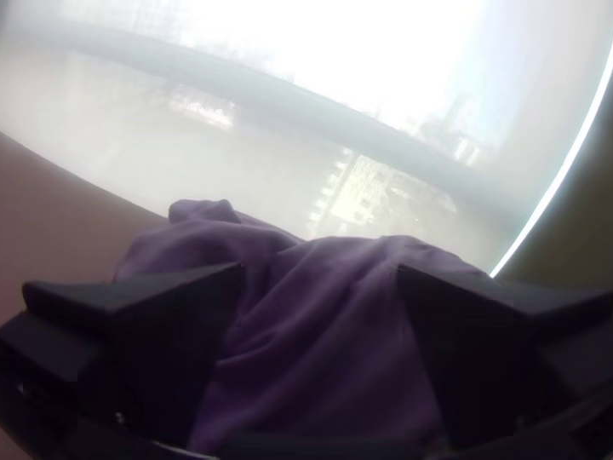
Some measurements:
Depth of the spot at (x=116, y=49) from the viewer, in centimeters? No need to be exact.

about 35 cm

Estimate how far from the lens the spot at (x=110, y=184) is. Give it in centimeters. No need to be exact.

about 35 cm

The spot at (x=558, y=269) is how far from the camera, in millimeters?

about 570 mm

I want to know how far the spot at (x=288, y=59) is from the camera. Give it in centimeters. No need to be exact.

about 38 cm

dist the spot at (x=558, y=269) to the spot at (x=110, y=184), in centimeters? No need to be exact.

about 100 cm

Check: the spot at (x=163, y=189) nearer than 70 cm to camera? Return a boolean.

true

